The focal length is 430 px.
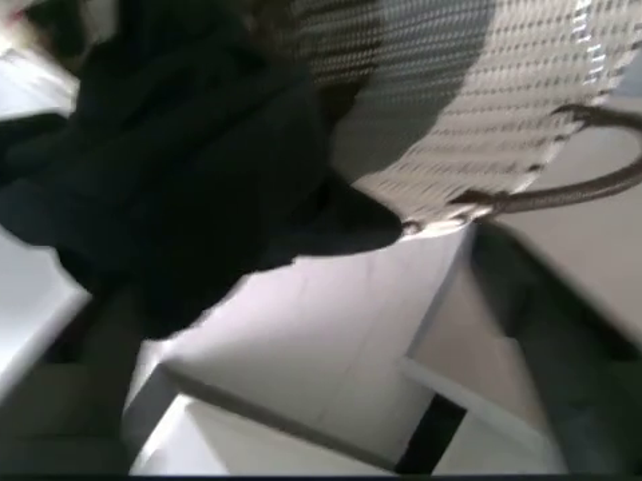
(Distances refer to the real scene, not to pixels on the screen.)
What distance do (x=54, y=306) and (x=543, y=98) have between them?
24.65 inches

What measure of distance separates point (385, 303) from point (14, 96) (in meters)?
0.789

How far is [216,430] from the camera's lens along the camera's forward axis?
23.13 inches

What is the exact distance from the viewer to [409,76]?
534 mm

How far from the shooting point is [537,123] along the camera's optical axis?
36.0 centimetres

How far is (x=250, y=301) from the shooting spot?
76.8 cm

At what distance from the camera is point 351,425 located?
40.36 inches

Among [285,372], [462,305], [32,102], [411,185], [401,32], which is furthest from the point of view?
[462,305]

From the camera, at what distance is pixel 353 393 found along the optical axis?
3.312ft

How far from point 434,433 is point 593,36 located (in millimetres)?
1007

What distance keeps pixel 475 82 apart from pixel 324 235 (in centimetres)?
33.5

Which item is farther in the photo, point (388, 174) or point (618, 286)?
point (618, 286)

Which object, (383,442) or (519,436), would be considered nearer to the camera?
(519,436)

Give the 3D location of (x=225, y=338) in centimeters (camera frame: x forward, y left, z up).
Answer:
(75.3, 17.1, -17.5)

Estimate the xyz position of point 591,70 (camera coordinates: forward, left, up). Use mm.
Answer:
(384, -229, 145)

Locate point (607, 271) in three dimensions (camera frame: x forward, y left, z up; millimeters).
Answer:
(912, -576, -64)

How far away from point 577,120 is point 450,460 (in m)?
0.980

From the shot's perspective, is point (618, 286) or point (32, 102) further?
point (618, 286)

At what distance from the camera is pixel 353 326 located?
0.950m

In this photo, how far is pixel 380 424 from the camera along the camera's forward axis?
1102mm

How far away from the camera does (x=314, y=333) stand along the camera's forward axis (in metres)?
0.885

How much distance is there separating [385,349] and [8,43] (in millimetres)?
997

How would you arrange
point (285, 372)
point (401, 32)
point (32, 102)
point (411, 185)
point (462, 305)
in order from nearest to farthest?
1. point (411, 185)
2. point (32, 102)
3. point (401, 32)
4. point (285, 372)
5. point (462, 305)
